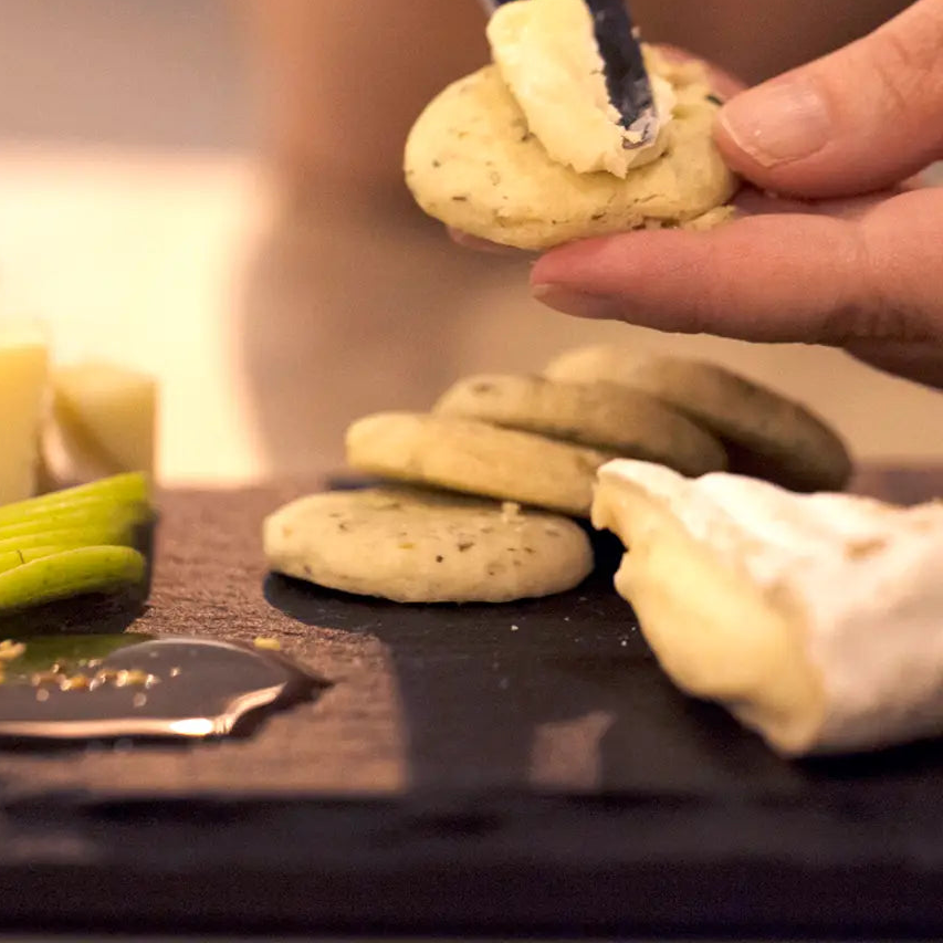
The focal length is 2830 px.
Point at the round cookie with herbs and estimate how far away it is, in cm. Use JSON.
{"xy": [547, 192], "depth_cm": 40.3}
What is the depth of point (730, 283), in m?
0.396
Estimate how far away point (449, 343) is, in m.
0.604
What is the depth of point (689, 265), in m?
0.396
